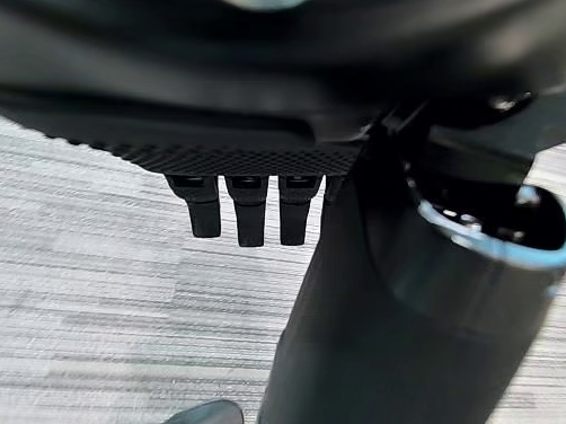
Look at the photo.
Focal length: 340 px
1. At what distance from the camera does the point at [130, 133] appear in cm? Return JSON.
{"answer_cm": 6.3}
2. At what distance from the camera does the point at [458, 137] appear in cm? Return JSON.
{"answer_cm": 6.1}
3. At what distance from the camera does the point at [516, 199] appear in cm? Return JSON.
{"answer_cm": 6.7}
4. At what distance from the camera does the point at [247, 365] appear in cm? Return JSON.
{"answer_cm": 57.3}
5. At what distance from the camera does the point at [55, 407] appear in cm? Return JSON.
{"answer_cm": 50.7}
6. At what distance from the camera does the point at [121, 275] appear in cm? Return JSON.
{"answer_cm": 56.9}
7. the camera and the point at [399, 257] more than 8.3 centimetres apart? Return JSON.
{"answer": false}
